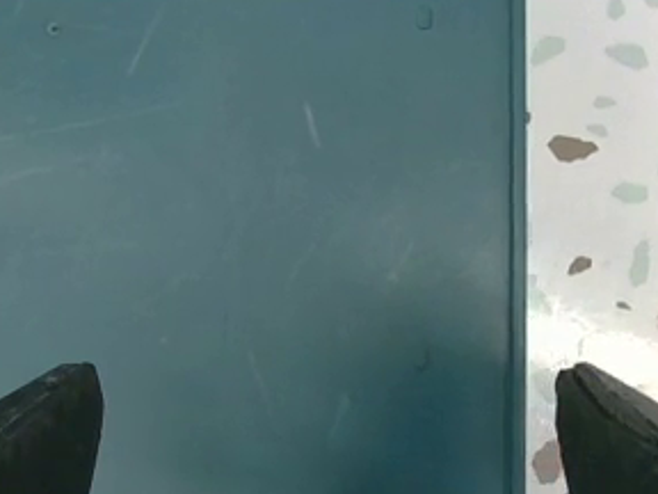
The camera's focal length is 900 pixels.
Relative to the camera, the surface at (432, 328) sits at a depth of 20.6 cm.
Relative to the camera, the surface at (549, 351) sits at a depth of 35.8 cm.
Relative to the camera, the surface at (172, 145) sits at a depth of 21.8 cm.
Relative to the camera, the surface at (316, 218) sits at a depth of 21.2 cm.
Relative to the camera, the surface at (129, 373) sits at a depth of 21.3 cm.
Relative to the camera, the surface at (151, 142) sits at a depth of 21.9 cm.
